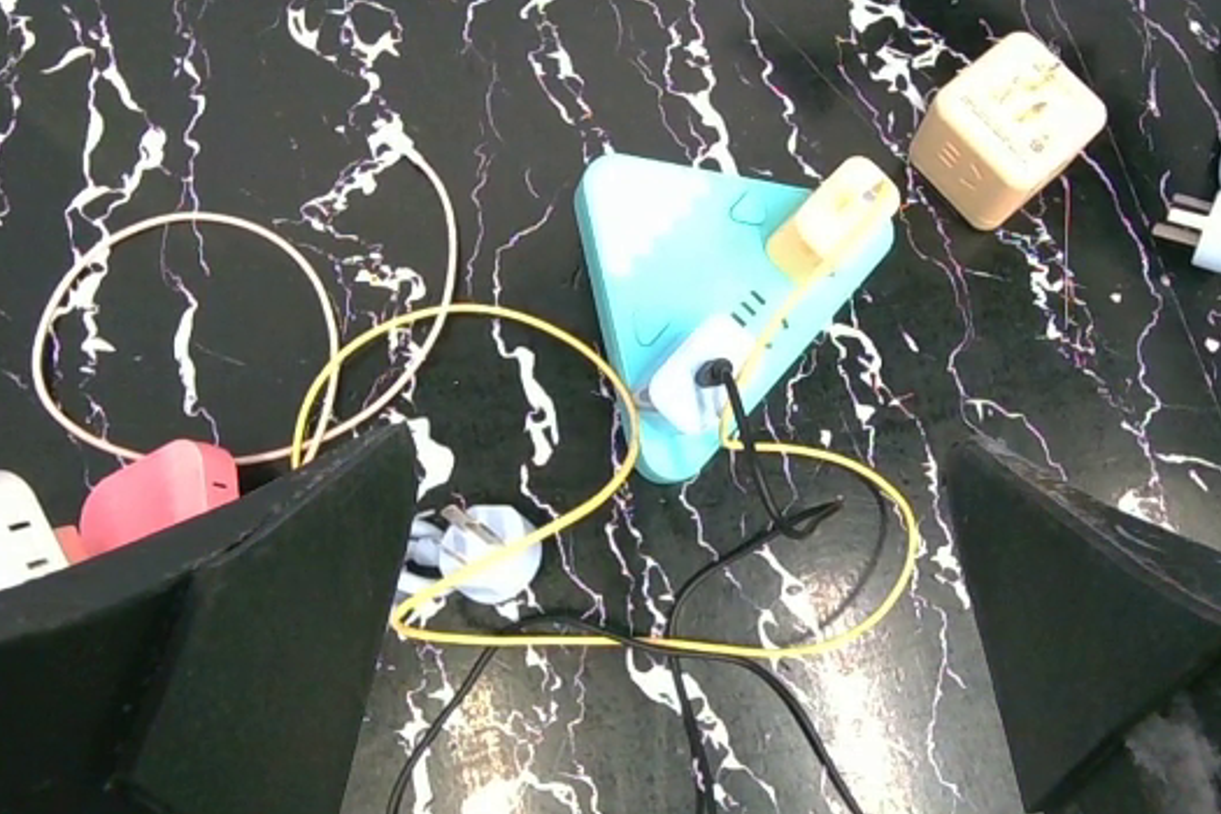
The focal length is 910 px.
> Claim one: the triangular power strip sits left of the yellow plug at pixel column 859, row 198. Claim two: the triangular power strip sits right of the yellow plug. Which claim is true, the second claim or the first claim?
the first claim
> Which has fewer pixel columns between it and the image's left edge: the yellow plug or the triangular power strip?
the triangular power strip
